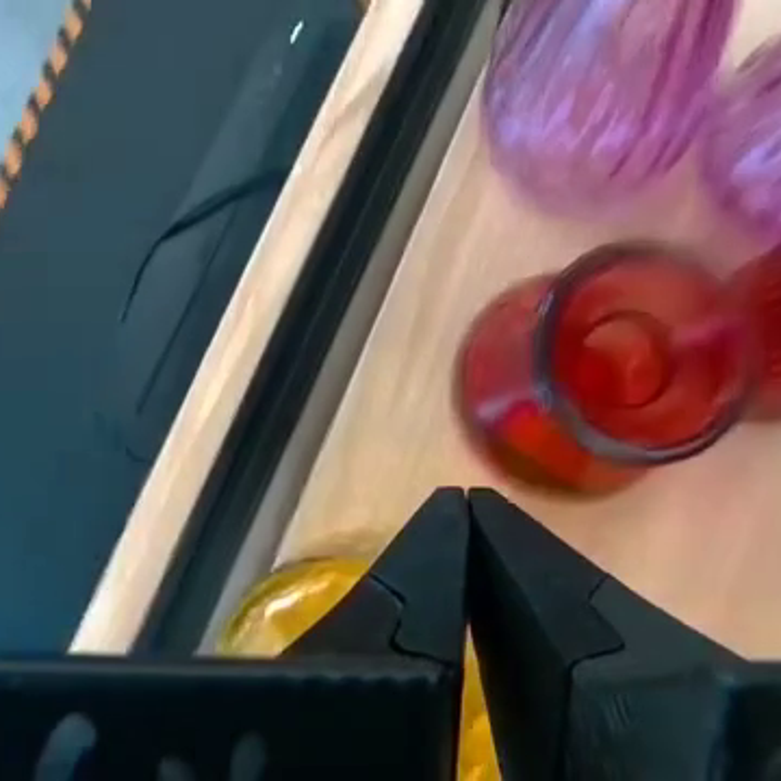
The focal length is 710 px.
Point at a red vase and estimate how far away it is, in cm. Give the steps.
Location: (608, 359)
Edge pixels: (562, 273), (647, 468)
Size in pixels = √((647 − 562)² + (468 − 273)²) = 213 px
Physical size ≈ 4.0 cm
Depth = focal length × physical size / size in pixels = 710 × 4.0 / 213 = 13.3 cm
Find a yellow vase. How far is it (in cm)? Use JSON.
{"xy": [300, 593], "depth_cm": 15.0}
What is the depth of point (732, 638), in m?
0.225
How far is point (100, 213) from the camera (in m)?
1.152
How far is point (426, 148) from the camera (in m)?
0.258
